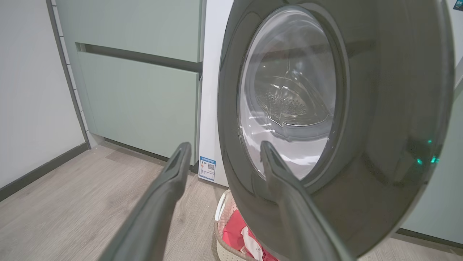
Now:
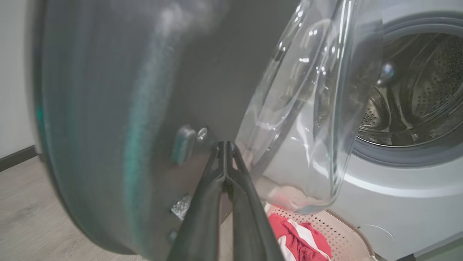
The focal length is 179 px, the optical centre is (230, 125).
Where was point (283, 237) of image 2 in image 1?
[245, 227]
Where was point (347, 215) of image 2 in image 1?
hidden
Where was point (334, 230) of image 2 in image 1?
hidden
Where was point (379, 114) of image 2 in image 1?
[306, 102]
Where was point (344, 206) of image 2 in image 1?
hidden
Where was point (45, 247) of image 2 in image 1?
out of view
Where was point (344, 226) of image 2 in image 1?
hidden
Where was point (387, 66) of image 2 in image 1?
[300, 62]
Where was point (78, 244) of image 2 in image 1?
out of view
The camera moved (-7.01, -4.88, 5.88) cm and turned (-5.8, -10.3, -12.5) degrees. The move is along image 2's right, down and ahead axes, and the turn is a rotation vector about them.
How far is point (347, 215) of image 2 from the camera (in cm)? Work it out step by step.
Same point in image 1: hidden, so can't triangulate
Depth by eye ≈ 56.2 cm
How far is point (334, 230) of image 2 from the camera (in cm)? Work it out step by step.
Same point in image 1: hidden, so can't triangulate
Depth by eye ≈ 52.2 cm
